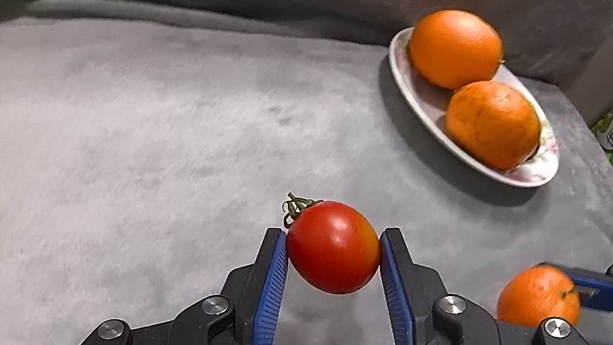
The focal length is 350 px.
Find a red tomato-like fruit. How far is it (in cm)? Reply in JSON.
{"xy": [332, 244], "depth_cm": 10.9}
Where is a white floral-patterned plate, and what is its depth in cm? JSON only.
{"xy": [434, 99], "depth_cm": 28.6}
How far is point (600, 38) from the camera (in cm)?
40.4
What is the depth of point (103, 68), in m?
0.18
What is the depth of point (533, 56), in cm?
40.2
